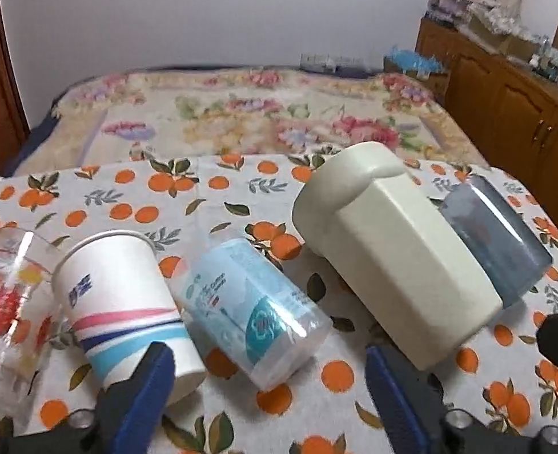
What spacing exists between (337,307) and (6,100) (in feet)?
3.891

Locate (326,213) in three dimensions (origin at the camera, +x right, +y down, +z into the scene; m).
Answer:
(0.029, -0.008, 0.212)

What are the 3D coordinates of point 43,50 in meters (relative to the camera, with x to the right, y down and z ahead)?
(-1.382, -1.090, 1.544)

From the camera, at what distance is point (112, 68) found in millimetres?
1778

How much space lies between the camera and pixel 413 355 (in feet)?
0.602

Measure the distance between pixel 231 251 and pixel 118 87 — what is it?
111.3 centimetres

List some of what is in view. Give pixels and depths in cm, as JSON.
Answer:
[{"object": "smoky blue-grey cup", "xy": [495, 238], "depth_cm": 23.5}, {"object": "large cream cup", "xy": [395, 255], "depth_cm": 18.7}, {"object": "cluttered wooden sideboard", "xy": [555, 118], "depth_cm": 107.3}, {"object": "floral blanket", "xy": [252, 112], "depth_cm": 99.4}]

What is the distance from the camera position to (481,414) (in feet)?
0.599

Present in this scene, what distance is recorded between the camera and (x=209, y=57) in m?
1.887

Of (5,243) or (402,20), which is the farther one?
(402,20)

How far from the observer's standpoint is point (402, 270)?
183 mm

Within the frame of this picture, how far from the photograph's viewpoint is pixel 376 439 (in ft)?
0.558

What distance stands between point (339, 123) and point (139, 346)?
3.225 feet

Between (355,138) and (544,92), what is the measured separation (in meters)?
0.989

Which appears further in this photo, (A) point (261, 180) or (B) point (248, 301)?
(A) point (261, 180)

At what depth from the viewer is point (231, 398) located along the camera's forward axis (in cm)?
18.2

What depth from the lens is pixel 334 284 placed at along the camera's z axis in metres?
0.250

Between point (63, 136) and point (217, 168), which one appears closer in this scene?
point (217, 168)
